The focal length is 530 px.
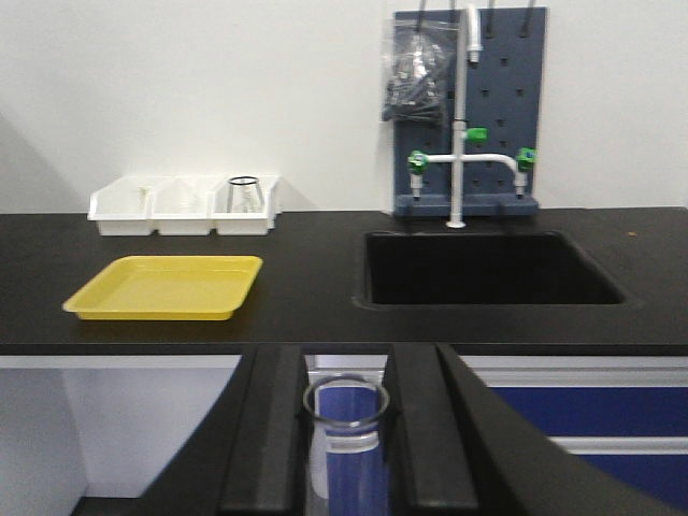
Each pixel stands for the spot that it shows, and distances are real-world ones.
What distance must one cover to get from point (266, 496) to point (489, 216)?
1.485m

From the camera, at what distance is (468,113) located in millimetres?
1461

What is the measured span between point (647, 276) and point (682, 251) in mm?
202

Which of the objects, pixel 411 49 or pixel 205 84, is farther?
pixel 205 84

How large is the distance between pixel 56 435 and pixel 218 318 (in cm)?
73.5

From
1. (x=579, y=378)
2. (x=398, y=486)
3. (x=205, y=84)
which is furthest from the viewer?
(x=205, y=84)

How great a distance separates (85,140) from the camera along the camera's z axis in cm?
154.6

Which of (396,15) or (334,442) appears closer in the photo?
(334,442)

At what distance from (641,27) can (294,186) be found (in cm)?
102.3

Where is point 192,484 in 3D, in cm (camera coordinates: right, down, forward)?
(-2.2, 3.4, 7.6)

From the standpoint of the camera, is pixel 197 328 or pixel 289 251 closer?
pixel 197 328

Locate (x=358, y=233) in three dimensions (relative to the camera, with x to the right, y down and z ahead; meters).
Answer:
(0.037, -0.024, 1.412)

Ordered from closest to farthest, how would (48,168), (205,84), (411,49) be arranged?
(411,49), (205,84), (48,168)

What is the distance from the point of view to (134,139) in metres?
1.542

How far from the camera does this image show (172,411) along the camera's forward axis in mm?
1421

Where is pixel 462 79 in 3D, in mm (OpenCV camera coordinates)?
(291, -404, 1309)

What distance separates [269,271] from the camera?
1191mm

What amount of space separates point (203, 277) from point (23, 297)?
358 millimetres

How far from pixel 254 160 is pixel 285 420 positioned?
151.2 centimetres

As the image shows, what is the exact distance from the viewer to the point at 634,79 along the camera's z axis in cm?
143.8

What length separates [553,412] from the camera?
963mm

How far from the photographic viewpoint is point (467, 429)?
9.0cm

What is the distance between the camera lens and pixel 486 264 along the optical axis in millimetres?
1421
